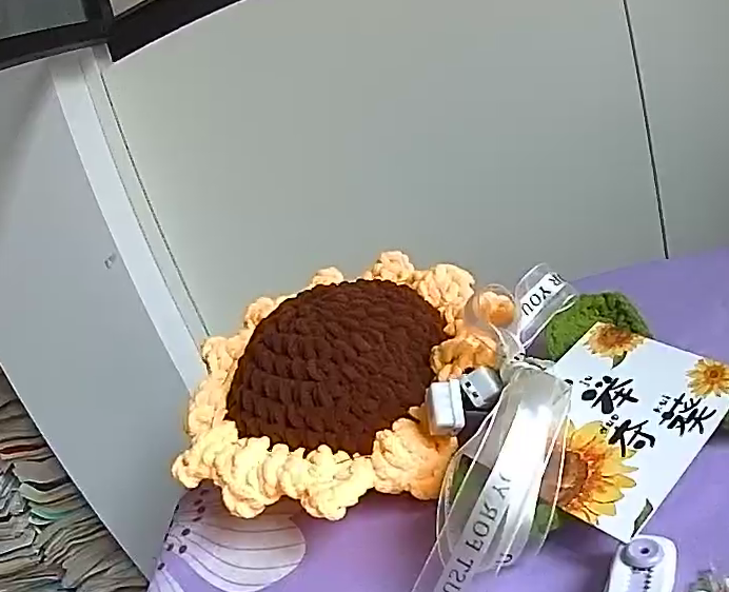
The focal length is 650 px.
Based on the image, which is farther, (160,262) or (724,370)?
(160,262)

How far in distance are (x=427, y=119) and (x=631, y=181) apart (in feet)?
0.720

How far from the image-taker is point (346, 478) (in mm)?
294

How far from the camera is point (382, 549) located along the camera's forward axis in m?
0.288

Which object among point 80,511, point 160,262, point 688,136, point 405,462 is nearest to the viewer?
point 405,462

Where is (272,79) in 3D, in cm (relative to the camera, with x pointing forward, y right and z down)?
(62.3, -10.1, -21.7)

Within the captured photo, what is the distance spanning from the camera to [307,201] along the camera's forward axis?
67.1 cm

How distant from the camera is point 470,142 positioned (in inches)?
24.95

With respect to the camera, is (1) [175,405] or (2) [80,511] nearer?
(1) [175,405]

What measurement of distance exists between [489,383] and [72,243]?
51.3cm

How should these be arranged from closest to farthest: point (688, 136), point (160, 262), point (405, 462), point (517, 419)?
point (517, 419) < point (405, 462) < point (688, 136) < point (160, 262)

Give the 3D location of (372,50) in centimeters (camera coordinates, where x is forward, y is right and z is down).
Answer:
(60.4, -0.5, -24.0)

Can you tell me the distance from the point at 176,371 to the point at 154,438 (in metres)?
0.099

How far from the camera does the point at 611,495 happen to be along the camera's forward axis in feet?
0.769

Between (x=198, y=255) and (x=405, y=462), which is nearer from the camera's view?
(x=405, y=462)

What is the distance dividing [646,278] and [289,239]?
38.2 centimetres

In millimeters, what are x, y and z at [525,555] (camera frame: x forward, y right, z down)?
(238, 62, 104)

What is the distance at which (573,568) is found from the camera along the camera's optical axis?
0.767ft

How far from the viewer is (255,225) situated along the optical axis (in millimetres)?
686

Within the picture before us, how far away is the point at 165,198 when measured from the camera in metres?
0.679

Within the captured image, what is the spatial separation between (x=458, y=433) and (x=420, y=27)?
0.436m

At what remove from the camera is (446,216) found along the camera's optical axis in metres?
0.666

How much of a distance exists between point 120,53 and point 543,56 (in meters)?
0.437
